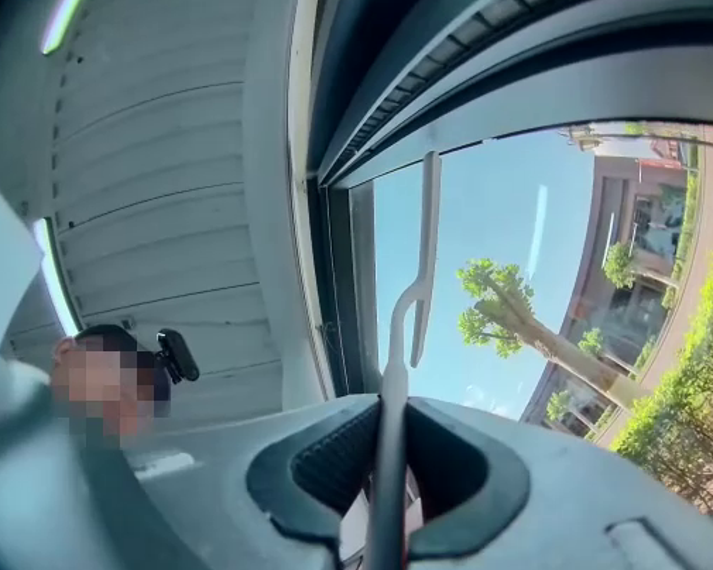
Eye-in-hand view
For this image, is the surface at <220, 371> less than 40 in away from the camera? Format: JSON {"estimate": false}
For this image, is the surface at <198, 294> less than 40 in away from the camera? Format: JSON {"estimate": false}
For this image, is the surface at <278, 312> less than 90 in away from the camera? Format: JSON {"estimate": true}
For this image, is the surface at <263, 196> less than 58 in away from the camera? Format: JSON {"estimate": true}
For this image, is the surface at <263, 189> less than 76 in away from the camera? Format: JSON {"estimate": true}
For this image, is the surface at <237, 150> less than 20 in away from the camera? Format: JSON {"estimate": false}
